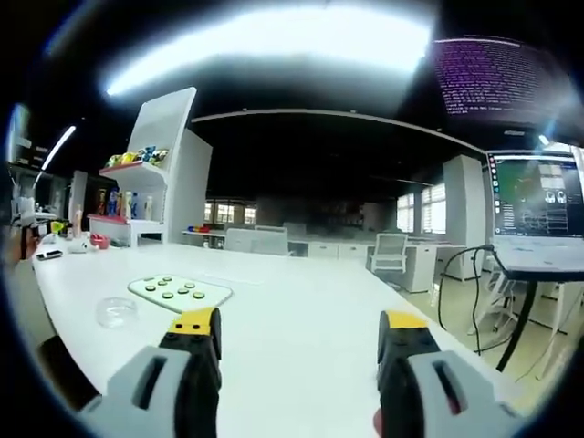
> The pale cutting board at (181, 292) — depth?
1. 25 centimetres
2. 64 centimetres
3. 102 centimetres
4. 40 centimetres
4
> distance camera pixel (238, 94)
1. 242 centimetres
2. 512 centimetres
1
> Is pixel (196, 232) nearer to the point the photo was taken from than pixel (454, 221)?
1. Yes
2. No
1
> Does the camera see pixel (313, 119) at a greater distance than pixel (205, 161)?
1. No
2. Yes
1
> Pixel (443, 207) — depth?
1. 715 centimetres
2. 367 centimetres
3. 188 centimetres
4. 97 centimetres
2
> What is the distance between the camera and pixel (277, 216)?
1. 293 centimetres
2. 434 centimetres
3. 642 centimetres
2
